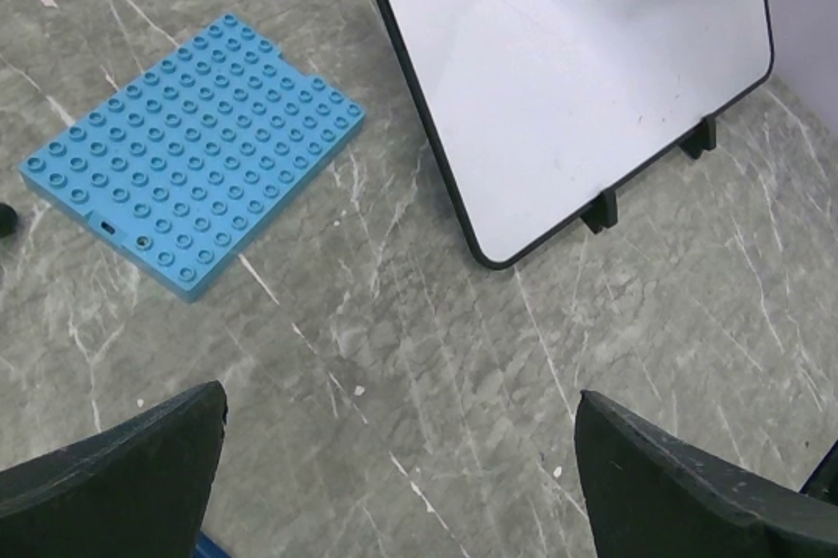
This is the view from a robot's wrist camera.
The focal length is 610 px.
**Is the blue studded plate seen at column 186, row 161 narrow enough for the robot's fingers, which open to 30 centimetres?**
Yes.

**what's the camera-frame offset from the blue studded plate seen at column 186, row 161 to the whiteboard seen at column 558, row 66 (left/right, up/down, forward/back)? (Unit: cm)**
right: 24.7, up: 7.7, forward: 3.7

